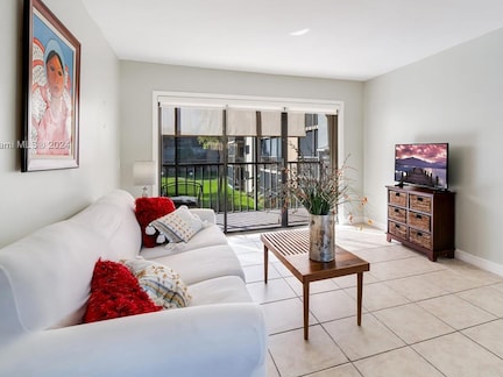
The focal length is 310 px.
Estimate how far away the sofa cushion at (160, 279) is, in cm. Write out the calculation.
Opposite edges: (137, 256), (179, 308)
Physical size ≈ 31.9 cm
Size in the image = √((179 - 137)² + (308 - 256)²) = 67 px
Distance from the camera = focal length · physical size / size in the image = 310 · 31.9 / 67 = 147.6 cm
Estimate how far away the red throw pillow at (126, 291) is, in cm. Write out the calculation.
Opposite edges: (85, 307), (162, 308)
Physical size ≈ 31.3 cm
Size in the image = √((162 - 85)² + (308 - 307)²) = 77 px
Distance from the camera = focal length · physical size / size in the image = 310 · 31.3 / 77 = 126.0 cm
